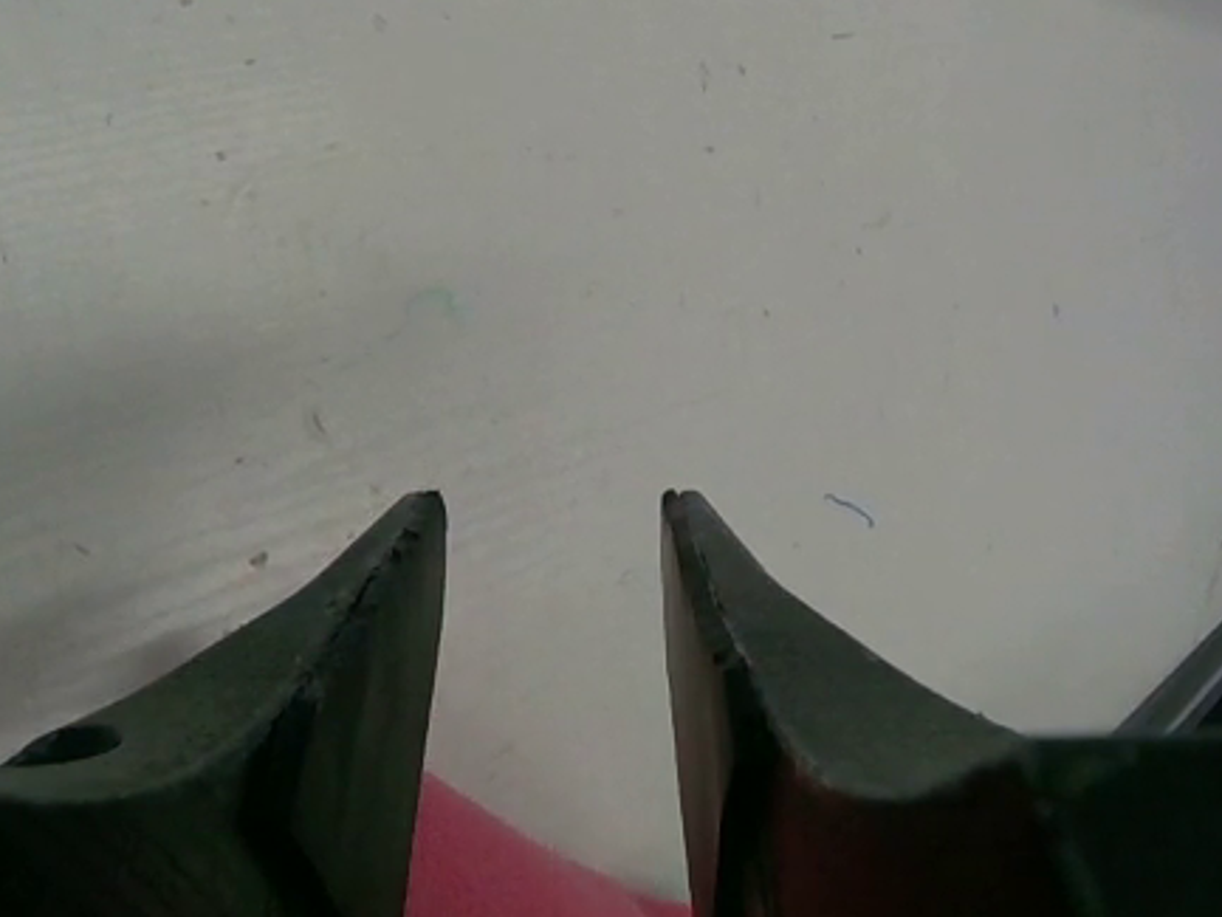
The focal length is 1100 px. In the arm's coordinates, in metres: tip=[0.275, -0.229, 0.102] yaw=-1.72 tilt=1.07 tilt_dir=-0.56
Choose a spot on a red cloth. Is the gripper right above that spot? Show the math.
Red cloth: at (500, 912)
Where the gripper would land: (292, 474)
Error right in the image ≈ 0.025 m
Error up in the image ≈ -0.078 m
Image right, in the arm's axes = (cos(yaw), sin(yaw)) = (cos(-1.72), sin(-1.72)) = (-0.149, -0.989)
Image up, in the arm's axes = (-sin(yaw), cos(yaw)) = (0.989, -0.149)
Move = error right × image right + error up × image up = 0.025 × (-0.149, -0.989) + (-0.078) × (0.989, -0.149) = (-0.081, -0.013) m
New position = tip + move = (0.275, -0.229) + (-0.081, -0.013) = (0.194, -0.242) m
Distance to move = √((-0.081)² + (-0.013)²) = 0.082 m
Lined up (within 0.02 m)? 0.082 ≥ 0.02, so no
